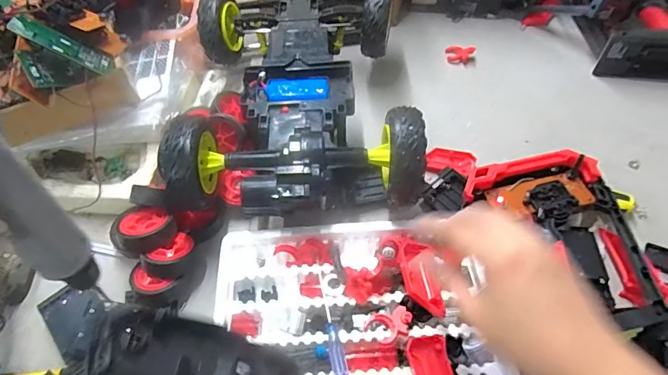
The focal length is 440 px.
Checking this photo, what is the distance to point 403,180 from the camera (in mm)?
394

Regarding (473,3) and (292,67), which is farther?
(473,3)

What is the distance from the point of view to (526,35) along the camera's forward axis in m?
0.678

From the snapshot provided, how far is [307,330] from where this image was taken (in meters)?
0.401

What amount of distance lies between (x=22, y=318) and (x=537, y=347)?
47.6cm

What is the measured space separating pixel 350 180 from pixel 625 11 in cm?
44.8

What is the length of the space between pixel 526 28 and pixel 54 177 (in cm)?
69.8

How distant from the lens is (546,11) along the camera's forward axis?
651mm

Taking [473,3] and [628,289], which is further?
[473,3]

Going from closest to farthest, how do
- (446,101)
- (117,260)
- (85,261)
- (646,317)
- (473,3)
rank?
(85,261)
(646,317)
(117,260)
(446,101)
(473,3)

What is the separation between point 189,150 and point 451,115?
353 mm

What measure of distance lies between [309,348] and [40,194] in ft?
0.840

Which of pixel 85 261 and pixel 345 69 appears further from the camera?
pixel 345 69

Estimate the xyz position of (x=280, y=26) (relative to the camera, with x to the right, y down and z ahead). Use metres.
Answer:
(-0.071, -0.209, 0.557)

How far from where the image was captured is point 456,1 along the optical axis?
0.678 metres

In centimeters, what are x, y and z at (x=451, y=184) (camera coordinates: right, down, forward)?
(13.2, -0.4, 50.9)

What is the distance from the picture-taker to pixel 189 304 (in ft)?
1.465

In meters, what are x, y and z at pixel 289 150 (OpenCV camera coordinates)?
(-0.044, -0.035, 0.417)

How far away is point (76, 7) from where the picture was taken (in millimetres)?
442

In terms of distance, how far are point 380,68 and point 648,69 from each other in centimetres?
34.2

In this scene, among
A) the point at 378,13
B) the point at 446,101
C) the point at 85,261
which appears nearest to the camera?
the point at 85,261

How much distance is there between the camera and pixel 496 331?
10.46 inches

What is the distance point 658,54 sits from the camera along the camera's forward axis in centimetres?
57.8
